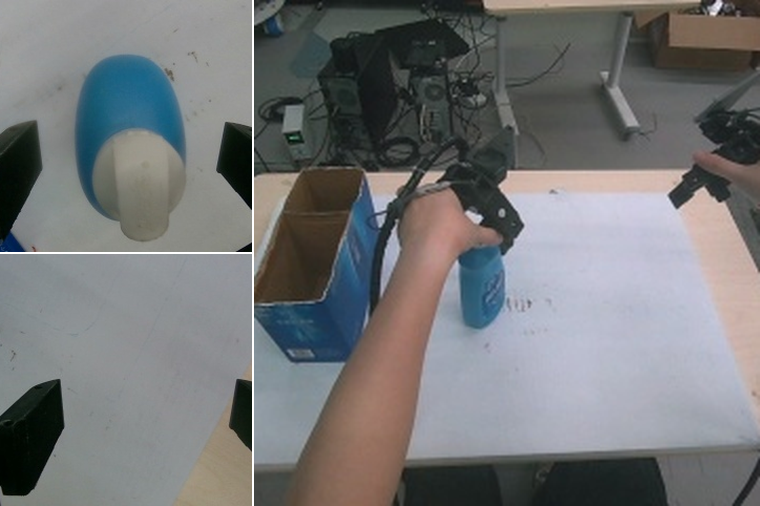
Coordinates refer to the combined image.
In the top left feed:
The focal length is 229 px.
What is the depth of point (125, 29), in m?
0.249
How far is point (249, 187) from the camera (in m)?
0.085
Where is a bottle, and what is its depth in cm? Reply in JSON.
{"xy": [128, 105], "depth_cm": 9.6}
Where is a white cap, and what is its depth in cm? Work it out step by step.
Location: (140, 184)
Opposite edges: (105, 142), (169, 214)
Size in the image = √((169 − 105)² + (214 − 142)²) = 96 px
Actual size ≈ 3.2 cm
Depth = focal length × actual size ÷ size in the image = 229 × 3.2 ÷ 96 = 7.6 cm
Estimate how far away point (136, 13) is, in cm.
24.7
